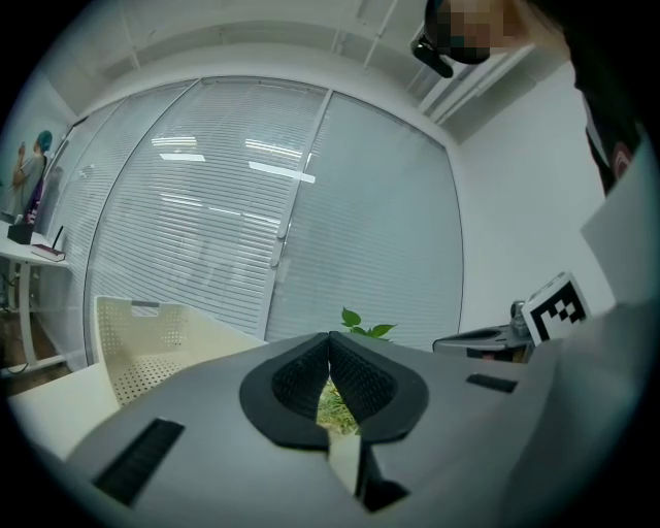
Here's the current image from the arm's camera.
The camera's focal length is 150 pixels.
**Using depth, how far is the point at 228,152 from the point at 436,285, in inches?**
Around 49.7 inches.

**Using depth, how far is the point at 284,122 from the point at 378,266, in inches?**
Around 36.3 inches.

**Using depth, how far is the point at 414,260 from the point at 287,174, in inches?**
Around 28.7 inches.

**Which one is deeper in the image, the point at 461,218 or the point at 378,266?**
The point at 461,218.

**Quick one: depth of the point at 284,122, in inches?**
Around 26.4 inches.

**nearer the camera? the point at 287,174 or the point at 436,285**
The point at 287,174.

